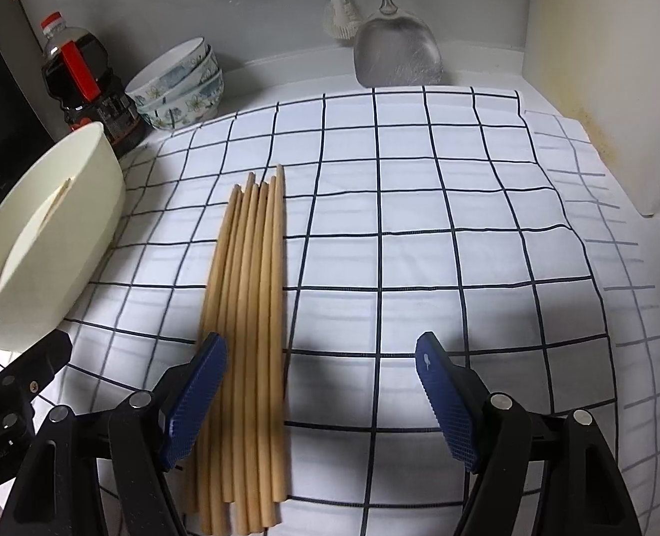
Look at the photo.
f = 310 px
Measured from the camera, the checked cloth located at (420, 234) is 0.188 m away.
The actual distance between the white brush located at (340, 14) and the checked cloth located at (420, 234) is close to 0.294 m.
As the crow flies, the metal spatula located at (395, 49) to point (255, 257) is 0.245 m.
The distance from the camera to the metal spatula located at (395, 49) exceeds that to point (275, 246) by 0.049 m.
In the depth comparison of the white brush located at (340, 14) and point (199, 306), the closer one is point (199, 306).
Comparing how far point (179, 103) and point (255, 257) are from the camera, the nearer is point (255, 257).
